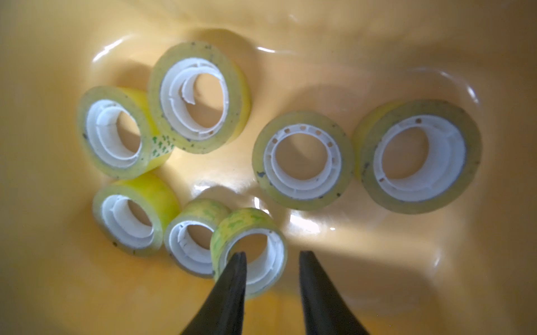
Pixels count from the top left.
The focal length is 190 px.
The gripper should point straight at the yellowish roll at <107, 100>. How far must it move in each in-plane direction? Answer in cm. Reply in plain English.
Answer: Move the gripper 8.1 centimetres to the left and 7.2 centimetres up.
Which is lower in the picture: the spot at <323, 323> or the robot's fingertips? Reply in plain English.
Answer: In the picture, the spot at <323, 323> appears lower than the robot's fingertips.
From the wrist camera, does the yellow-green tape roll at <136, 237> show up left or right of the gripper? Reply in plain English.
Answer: Left, judging by the image.
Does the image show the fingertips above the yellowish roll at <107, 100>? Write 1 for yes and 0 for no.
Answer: 0.
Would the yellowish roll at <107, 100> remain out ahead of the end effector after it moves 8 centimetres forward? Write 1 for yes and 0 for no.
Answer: 0
